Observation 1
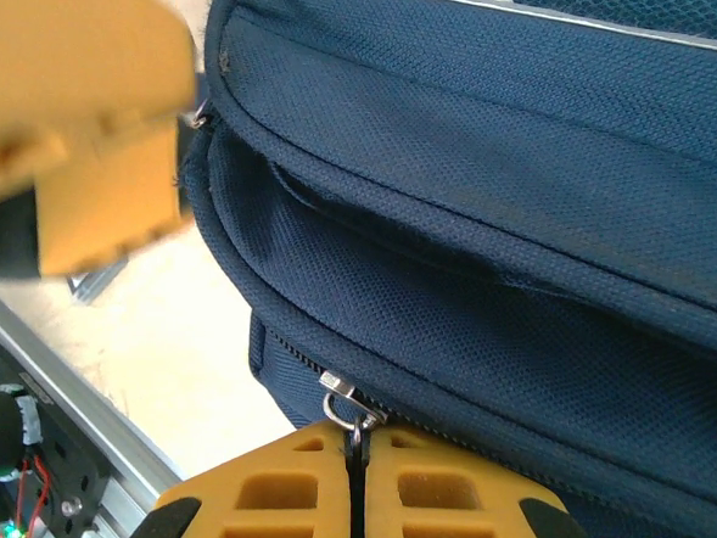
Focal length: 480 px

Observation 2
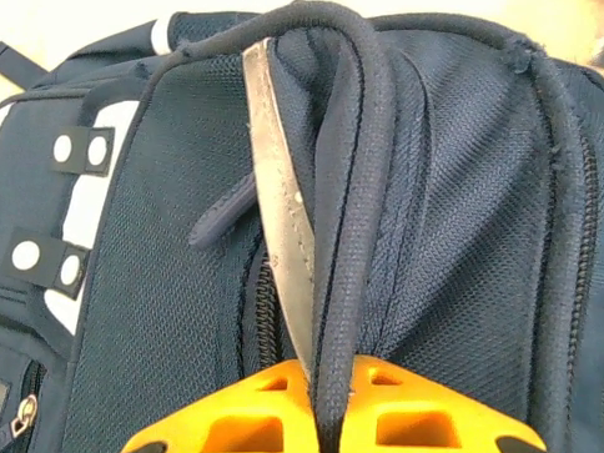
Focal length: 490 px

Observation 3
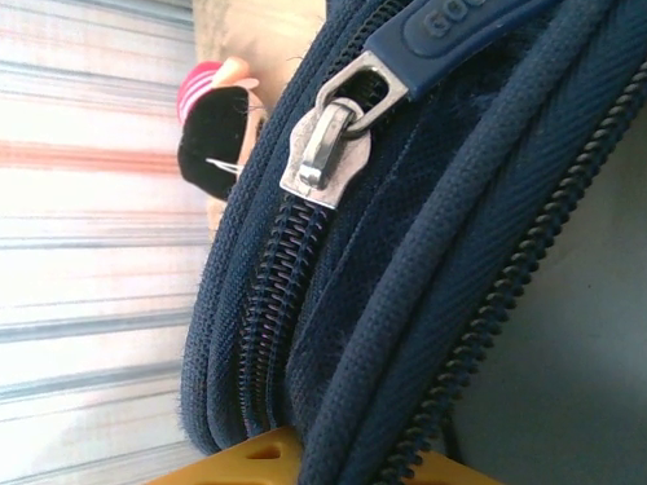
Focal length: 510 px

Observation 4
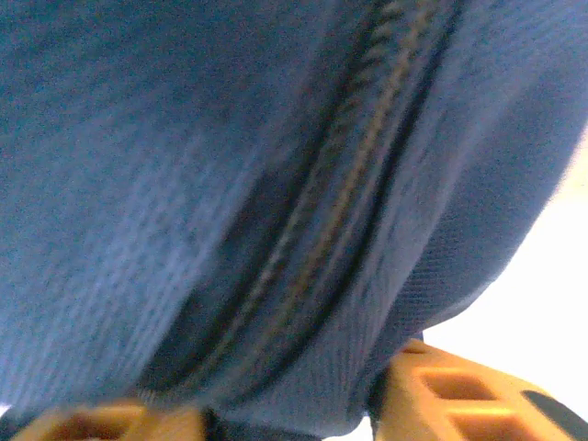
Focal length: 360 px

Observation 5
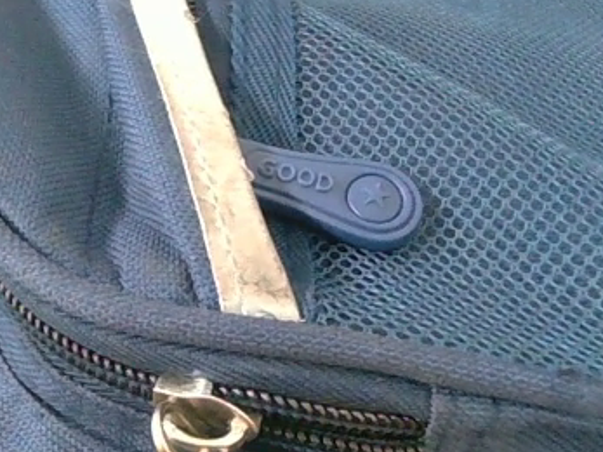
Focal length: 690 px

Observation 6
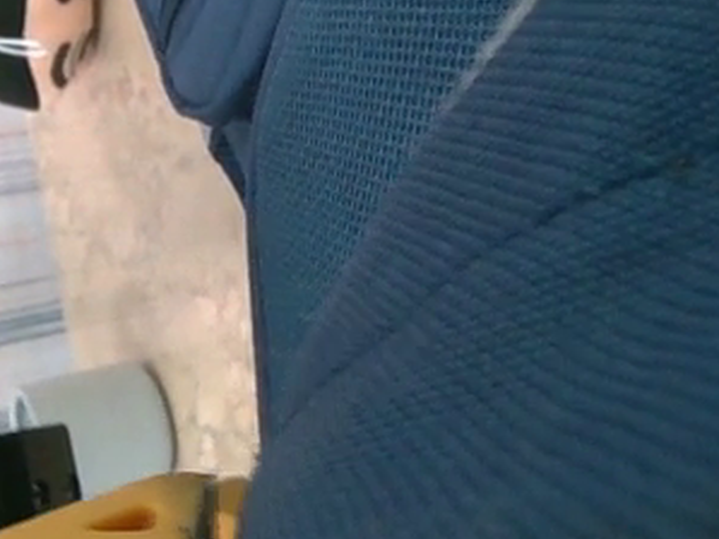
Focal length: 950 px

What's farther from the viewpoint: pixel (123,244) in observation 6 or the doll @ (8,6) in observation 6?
Pixel (123,244) in observation 6, it's more distant.
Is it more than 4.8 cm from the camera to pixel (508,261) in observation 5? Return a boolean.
true
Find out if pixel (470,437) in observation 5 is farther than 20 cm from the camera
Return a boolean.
false
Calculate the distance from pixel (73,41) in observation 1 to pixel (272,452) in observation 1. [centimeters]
Best guess: 6.7 cm.
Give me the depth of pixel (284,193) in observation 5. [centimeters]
It's about 9.9 cm away.
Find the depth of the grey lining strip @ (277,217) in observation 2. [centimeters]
It's 9.8 cm away.
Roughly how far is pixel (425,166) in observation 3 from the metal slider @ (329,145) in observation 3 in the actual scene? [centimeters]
The distance is about 1.3 cm.
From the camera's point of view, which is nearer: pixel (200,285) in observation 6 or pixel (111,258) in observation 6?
Pretty sure it's pixel (200,285) in observation 6.
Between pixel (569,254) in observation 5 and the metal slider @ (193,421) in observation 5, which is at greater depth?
pixel (569,254) in observation 5
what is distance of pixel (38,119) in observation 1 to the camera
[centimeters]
6.4 cm from the camera.
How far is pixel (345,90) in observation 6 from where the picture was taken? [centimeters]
It's 16.6 cm away.
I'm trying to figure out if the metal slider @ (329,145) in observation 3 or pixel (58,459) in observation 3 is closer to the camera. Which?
The metal slider @ (329,145) in observation 3 is nearer the lens.
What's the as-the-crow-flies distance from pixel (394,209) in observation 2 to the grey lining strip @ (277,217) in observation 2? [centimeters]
Straight line: 2.4 cm.
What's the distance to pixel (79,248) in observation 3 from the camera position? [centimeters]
Depth: 67.3 cm.
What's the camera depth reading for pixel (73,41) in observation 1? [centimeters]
It's about 6.6 cm away.
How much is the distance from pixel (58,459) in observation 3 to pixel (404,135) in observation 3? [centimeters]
Straight line: 72.3 cm.
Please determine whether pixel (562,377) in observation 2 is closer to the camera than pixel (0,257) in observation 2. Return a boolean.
true
